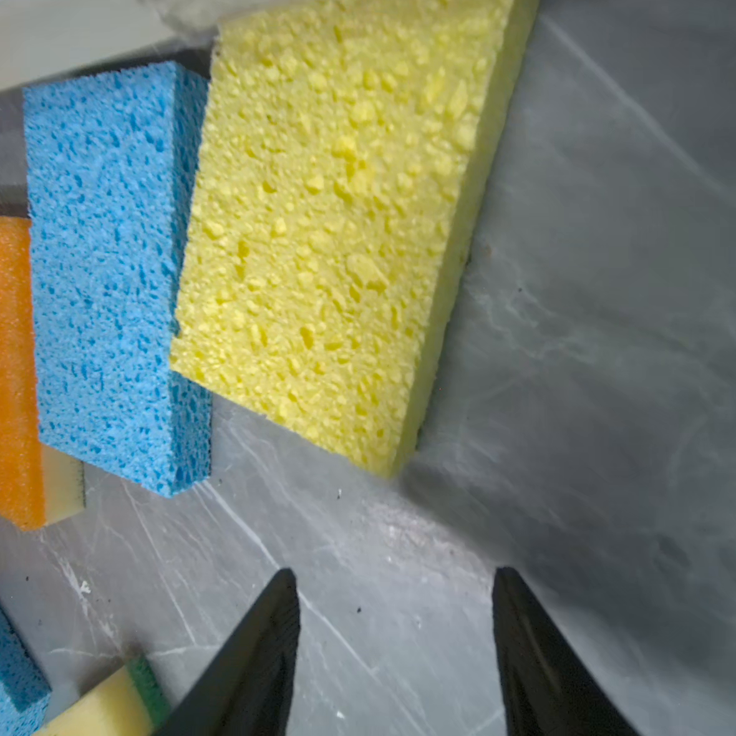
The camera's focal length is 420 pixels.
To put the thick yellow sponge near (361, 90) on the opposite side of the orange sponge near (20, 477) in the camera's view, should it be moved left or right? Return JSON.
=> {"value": "left"}
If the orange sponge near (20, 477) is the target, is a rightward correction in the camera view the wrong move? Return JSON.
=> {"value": "yes"}
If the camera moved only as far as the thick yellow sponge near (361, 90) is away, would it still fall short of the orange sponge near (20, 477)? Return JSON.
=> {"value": "yes"}
